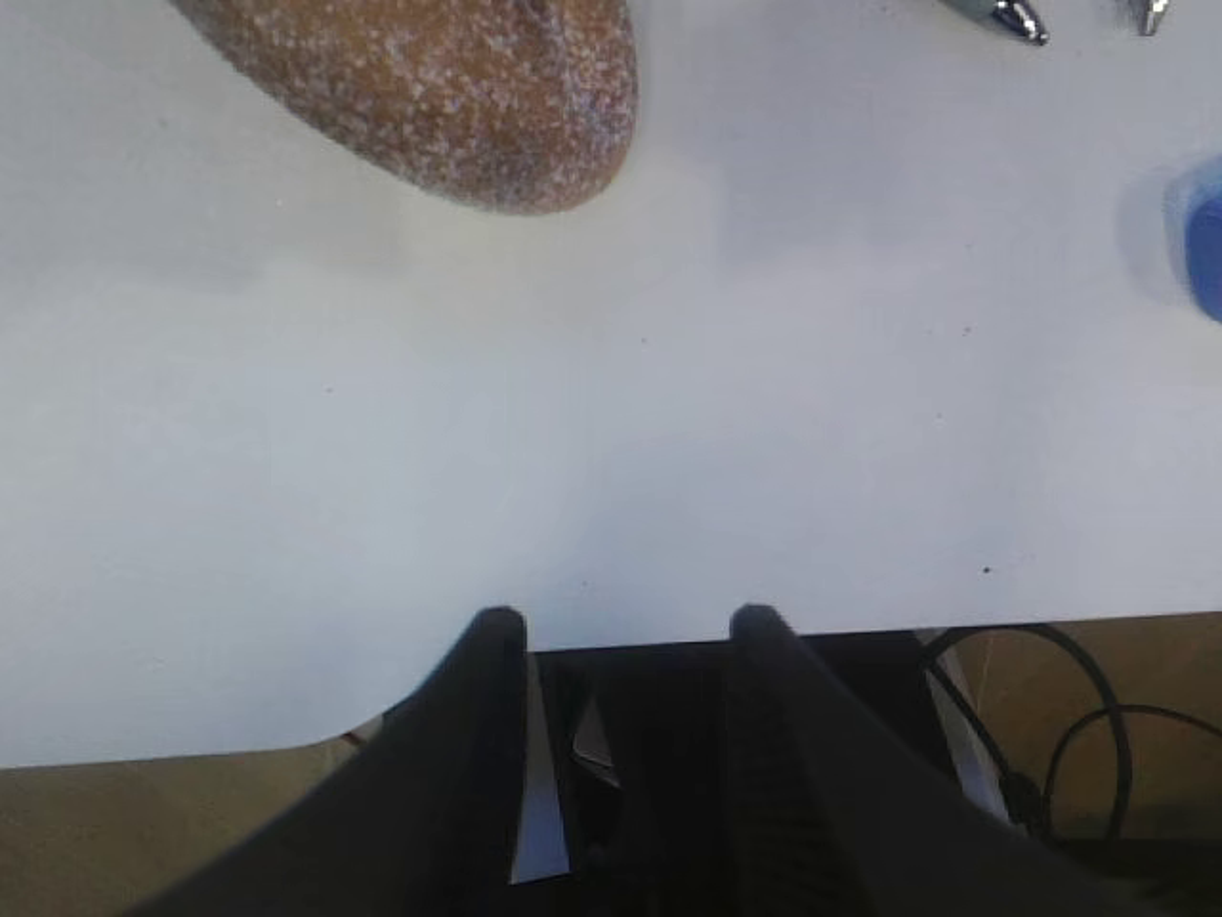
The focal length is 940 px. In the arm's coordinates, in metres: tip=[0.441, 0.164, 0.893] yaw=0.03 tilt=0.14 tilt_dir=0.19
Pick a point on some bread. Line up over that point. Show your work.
Bread: at (499, 104)
Where the gripper would land: (558, 393)
Gap right in the image ≈ -0.013 m
Gap up in the image ≈ 0.067 m
Image right, in the arm's axes = (cos(yaw), sin(yaw)) = (cos(0.03), sin(0.03)) = (1.000, 0.030)
Image up, in the arm's axes = (-sin(yaw), cos(yaw)) = (-0.030, 1.000)
Move = gap right · image right + gap up · image up = -0.013 · (1.000, 0.030) + 0.067 · (-0.030, 1.000) = (-0.015, 0.067) m
New position = tip + move = (0.441, 0.164) + (-0.015, 0.067) = (0.426, 0.231) m
Length of the move = √((-0.015)² + 0.067²) = 0.069 m
Already lined up (within 0.02 m)? 0.069 ≥ 0.02, so no
